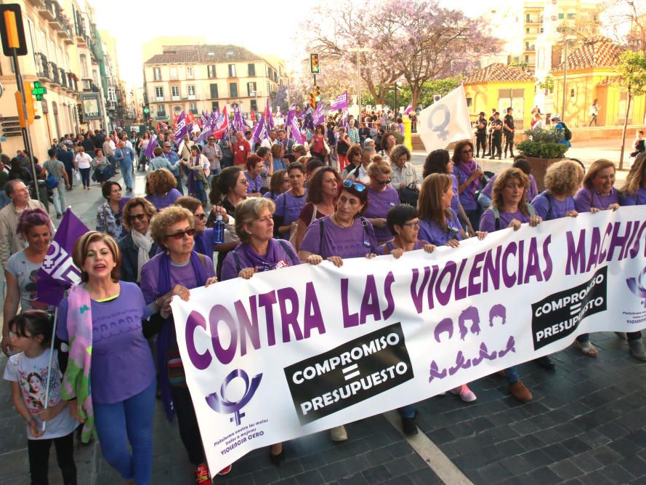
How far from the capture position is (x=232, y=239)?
15.8 feet

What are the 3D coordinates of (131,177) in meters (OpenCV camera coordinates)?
(-6.75, -2.30, 19.11)

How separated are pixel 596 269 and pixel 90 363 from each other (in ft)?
12.8

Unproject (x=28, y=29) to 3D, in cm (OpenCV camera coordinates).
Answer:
(-1361, -985, 2516)

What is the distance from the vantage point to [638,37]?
28000mm

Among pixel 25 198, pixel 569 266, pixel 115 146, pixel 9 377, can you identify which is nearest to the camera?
pixel 9 377

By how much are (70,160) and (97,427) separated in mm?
18709

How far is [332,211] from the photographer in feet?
16.4

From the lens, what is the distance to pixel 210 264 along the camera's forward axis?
346cm

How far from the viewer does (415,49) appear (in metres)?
32.3

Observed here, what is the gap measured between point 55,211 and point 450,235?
43.1 ft

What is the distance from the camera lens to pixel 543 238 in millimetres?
4300

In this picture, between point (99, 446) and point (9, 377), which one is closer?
point (9, 377)

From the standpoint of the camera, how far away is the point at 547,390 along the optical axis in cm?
437

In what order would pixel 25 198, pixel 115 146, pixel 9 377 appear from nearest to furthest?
pixel 9 377, pixel 25 198, pixel 115 146

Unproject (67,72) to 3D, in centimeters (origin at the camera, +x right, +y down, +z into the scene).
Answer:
(-1775, -1181, 3774)

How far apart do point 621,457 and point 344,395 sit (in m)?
1.83

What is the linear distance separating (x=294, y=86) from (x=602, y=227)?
47404 mm

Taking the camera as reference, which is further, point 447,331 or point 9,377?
point 447,331

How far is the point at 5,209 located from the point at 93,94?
116 feet

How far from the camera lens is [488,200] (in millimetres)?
6162

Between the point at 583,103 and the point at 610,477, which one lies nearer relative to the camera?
the point at 610,477

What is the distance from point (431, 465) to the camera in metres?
3.51
